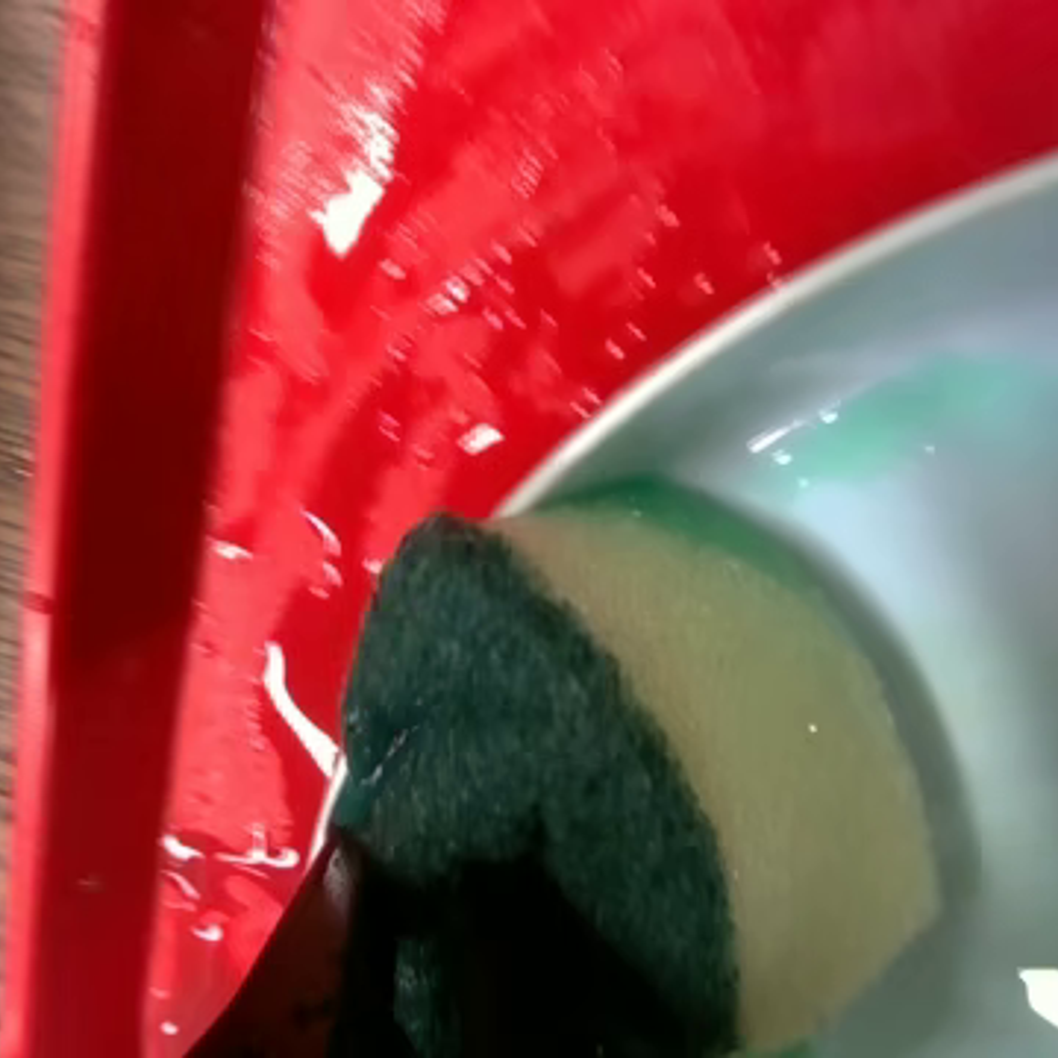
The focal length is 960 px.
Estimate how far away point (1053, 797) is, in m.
0.09
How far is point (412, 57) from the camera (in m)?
0.10
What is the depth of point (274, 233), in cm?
10.5
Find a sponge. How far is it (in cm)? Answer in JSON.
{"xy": [630, 797], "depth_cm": 7.5}
